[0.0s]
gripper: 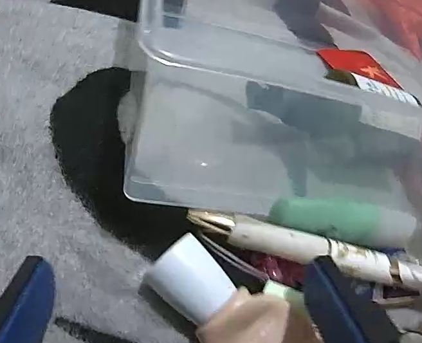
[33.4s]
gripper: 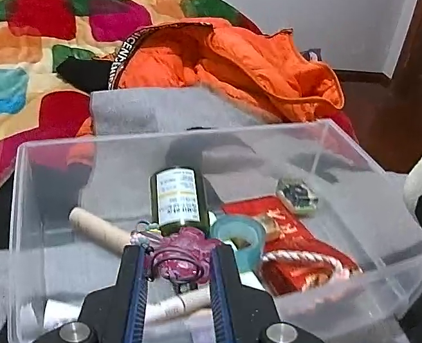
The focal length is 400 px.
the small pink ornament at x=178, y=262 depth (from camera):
12.8 centimetres
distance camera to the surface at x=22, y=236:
19.3 centimetres
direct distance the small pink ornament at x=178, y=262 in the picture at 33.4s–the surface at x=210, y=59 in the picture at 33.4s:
49.8 centimetres
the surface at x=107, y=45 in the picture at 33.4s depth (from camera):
77.7 centimetres
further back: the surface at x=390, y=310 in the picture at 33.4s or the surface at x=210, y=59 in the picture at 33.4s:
the surface at x=210, y=59 in the picture at 33.4s
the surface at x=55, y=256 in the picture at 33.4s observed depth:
27.0 centimetres
